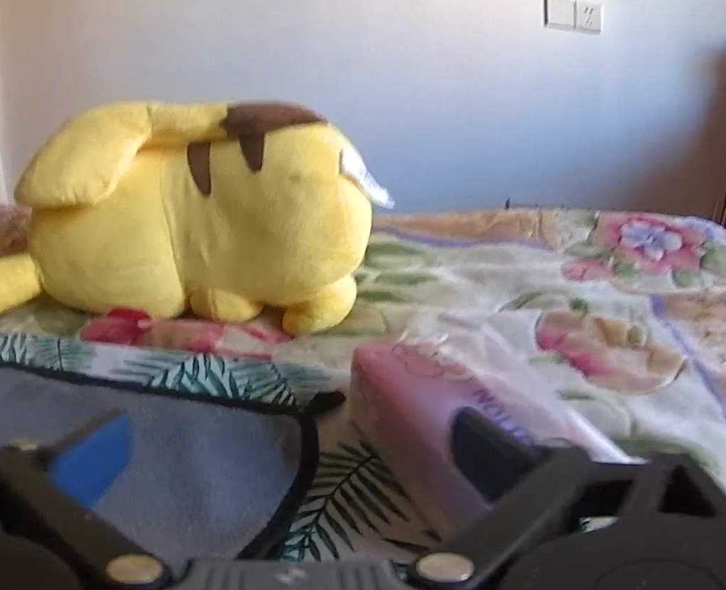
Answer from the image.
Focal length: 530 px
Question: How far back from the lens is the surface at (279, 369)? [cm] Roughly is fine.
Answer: ~40 centimeters.

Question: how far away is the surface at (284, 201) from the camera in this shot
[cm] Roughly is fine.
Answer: ~46 centimeters.

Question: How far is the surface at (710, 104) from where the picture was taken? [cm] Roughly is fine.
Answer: ~125 centimeters.

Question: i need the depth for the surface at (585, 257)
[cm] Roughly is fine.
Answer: ~67 centimeters.

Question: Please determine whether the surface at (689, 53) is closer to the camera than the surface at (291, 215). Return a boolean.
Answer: False

